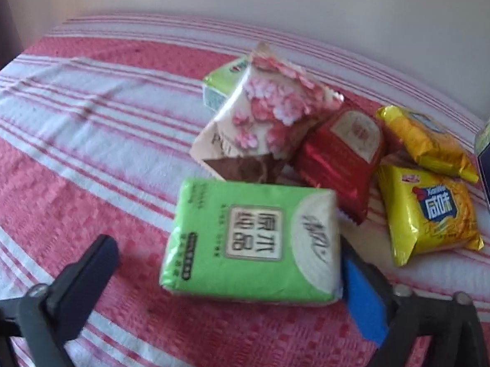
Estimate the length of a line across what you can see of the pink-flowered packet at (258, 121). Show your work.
Actual size ~ 4.1 cm
Edges: (226, 100), (297, 147)
Size in pixels = sqrt((297 - 226)**2 + (147 - 100)**2) = 85 px
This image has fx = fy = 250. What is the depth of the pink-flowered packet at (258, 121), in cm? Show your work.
Depth = focal length * actual size / size in pixels = 250 * 4.1 / 85 = 12.1 cm
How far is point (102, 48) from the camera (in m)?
0.23
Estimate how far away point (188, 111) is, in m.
0.17
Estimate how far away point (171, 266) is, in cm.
8.6
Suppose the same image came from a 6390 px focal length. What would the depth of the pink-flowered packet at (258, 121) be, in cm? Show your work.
Depth = focal length * actual size / size in pixels = 6390 * 4.1 / 85 = 308.2 cm
